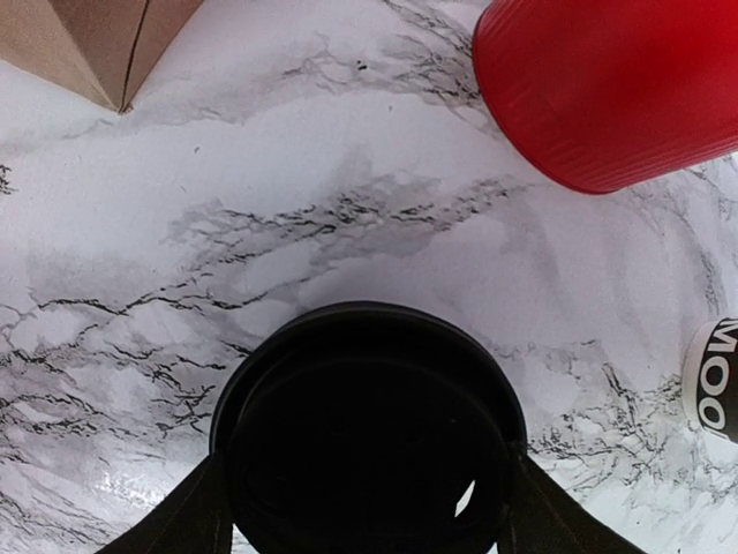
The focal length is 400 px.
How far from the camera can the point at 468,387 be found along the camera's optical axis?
87 mm

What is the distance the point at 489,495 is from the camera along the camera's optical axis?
0.269ft

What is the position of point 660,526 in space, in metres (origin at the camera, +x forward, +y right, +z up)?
(0.158, 0.183, -0.153)

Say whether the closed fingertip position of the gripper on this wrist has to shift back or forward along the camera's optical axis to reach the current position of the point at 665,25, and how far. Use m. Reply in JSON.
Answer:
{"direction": "back", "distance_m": 0.030}

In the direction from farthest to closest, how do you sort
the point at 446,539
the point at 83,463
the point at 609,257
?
the point at 609,257 > the point at 83,463 > the point at 446,539

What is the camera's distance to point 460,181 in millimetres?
140

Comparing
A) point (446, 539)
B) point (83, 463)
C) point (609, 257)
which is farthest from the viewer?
point (609, 257)

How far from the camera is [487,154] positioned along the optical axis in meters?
0.143

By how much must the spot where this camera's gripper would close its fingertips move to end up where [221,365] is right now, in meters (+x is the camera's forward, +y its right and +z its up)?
(0.028, -0.046, 0.022)

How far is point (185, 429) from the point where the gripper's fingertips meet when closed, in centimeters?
6.4

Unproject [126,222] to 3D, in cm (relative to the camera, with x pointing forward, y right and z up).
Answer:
(11.7, -7.8, 1.7)

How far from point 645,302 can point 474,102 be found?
12.4 cm

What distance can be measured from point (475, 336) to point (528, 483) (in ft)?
0.226

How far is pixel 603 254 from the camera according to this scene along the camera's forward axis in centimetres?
15.2

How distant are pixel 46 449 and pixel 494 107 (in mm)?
217

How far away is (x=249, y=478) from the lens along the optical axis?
85 millimetres

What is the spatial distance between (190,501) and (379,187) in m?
0.110

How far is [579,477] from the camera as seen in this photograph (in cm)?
14.6

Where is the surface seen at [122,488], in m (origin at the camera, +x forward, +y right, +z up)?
(0.111, -0.085, -0.077)

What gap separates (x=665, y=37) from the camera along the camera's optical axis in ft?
0.219

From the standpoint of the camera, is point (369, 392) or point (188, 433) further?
point (188, 433)

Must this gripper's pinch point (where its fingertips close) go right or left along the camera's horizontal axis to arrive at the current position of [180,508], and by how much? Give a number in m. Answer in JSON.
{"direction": "left", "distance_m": 0.037}

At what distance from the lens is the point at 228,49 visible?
12.7 cm

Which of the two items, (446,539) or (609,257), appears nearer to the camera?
(446,539)

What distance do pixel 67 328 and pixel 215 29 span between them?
122 millimetres

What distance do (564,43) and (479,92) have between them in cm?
5.0

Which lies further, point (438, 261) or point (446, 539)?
point (438, 261)
